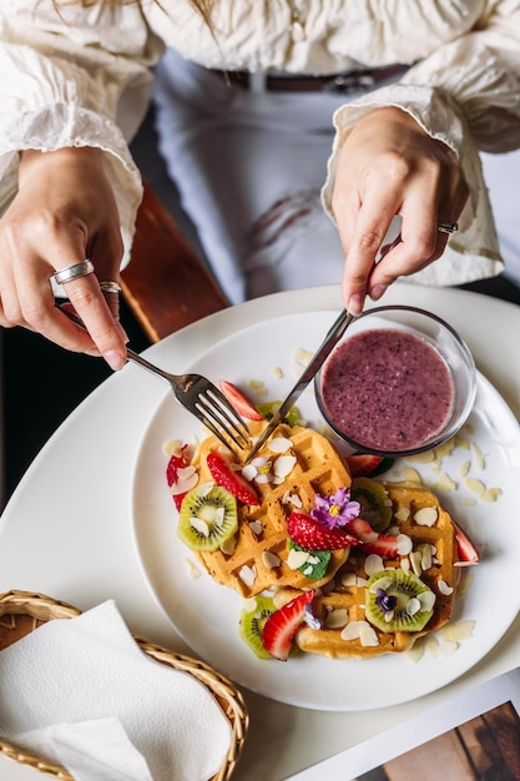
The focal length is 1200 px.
From the camera, how far is the silver fork? Tell me briefly.
Answer:
Maybe 29.4 in.
depth of the waffle at pixel (x=274, y=517)
Tell me briefly.
Answer:
I'd say 28.3 in.
At what distance from the camera does the glass bowl of sauce at pixel (x=397, y=382) appear? Tell me briefly.
Answer:
That's 30.1 in.
Who is nearer to the camera, the kiwi slice at pixel (x=398, y=601) or the point at (x=279, y=185)? Tell me briefly.
Answer:
The kiwi slice at pixel (x=398, y=601), I think.
Between the silver knife at pixel (x=304, y=378) and the glass bowl of sauce at pixel (x=397, y=382), how far is it? Tell me briefly.
Answer:
~2.3 in
Does the sliced strawberry at pixel (x=317, y=534) appear closer to the camera than the point at (x=222, y=50) in this picture?
Answer:
yes
Tell me how far it is between the kiwi slice at pixel (x=398, y=601) and the sliced strawberry at pixel (x=317, y=534). Tell me briefly.
Answer:
Just about 2.4 in.
